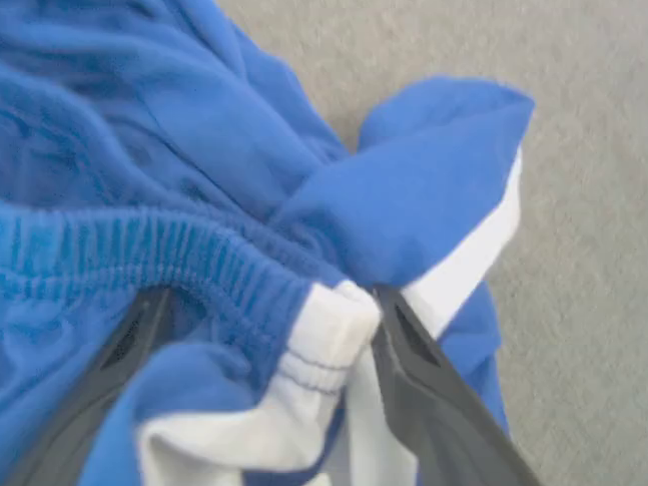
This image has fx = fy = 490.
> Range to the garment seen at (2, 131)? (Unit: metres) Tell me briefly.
The range from the camera to the garment seen at (2, 131) is 0.106 metres.
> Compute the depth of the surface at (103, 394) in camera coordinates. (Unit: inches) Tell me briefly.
From the lens, the surface at (103, 394) is about 2.8 inches away.
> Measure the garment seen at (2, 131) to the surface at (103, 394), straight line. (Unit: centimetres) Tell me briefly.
As the crow flies, the garment seen at (2, 131) to the surface at (103, 394) is 7.1 centimetres.
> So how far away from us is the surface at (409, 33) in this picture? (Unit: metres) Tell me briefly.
The camera sees the surface at (409, 33) at a depth of 0.203 metres.
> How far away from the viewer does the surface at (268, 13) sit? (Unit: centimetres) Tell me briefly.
In camera coordinates, the surface at (268, 13) has a depth of 17.4 centimetres.
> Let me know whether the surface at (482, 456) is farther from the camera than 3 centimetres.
yes
